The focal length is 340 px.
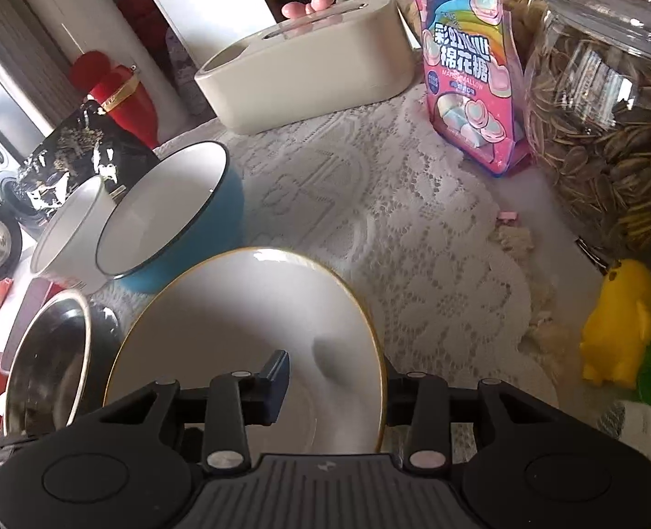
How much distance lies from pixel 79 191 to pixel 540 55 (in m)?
0.50

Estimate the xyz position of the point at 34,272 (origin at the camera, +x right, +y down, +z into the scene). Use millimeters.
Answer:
(-346, 5, 299)

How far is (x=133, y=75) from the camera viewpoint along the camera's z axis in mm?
1149

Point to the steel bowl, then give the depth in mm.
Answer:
(46,362), 252 mm

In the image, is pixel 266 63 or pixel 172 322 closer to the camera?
pixel 172 322

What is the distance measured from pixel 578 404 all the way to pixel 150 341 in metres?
0.22

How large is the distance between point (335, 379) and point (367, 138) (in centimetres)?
23.7

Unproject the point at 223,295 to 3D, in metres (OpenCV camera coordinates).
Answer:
(-0.049, 0.014, 0.159)

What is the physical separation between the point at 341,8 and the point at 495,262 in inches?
12.55

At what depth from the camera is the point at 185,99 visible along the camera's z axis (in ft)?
5.51

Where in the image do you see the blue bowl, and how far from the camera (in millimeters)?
[175,215], 295 millimeters

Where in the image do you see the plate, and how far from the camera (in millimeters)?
[240, 326], 160 millimeters

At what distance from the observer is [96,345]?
0.20 meters

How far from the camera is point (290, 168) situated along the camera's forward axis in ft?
1.06

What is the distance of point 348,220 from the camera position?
9.97 inches

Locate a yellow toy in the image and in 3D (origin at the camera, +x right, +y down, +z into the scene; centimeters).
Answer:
(618,326), at (13.8, 2.7, 11.6)

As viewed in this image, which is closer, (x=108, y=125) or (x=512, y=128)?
(x=512, y=128)

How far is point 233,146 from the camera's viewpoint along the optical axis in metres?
0.40

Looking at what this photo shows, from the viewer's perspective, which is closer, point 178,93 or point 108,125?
point 108,125

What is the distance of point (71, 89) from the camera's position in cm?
112.1

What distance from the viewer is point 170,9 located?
1126 millimetres
